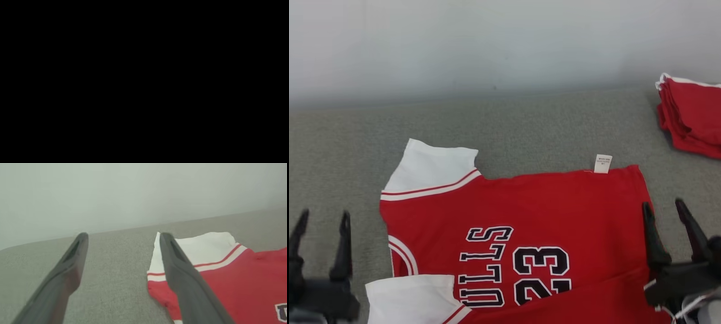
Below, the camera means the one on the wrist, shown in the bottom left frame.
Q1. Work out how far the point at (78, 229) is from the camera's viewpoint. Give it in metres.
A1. 0.561 m

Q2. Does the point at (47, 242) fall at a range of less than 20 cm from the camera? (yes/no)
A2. no

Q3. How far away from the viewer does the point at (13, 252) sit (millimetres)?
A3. 378 mm

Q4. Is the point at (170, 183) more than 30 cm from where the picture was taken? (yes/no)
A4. yes

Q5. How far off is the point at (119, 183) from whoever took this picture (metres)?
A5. 0.523 m

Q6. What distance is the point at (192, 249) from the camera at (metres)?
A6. 0.327 m

